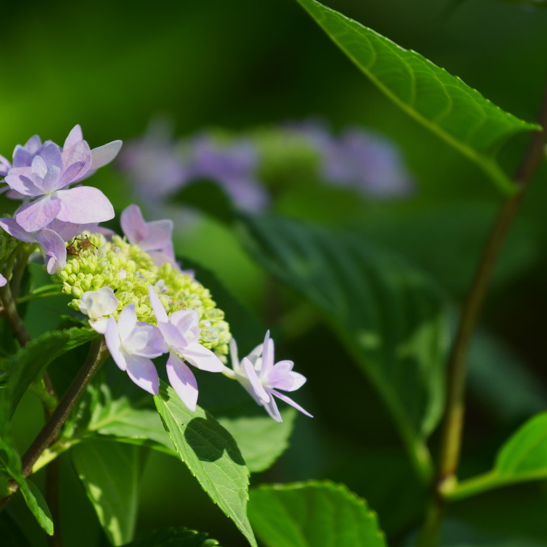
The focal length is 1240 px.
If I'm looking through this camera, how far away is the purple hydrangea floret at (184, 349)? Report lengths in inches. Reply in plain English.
The depth of the purple hydrangea floret at (184, 349) is 10.4 in.
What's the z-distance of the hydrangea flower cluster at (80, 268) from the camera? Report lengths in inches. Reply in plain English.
The range from the camera to the hydrangea flower cluster at (80, 268) is 10.8 in.
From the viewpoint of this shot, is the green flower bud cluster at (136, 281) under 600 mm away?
yes
